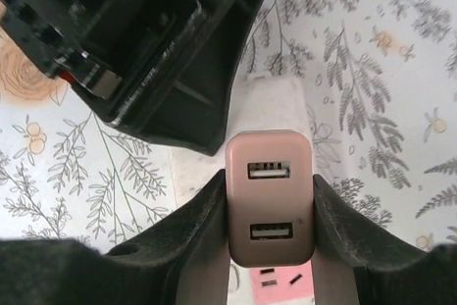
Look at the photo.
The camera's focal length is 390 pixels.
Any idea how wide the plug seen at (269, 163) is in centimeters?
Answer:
about 2.5 centimetres
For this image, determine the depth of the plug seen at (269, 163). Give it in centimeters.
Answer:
about 11.3 centimetres
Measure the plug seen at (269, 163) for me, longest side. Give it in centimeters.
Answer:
about 4.0 centimetres
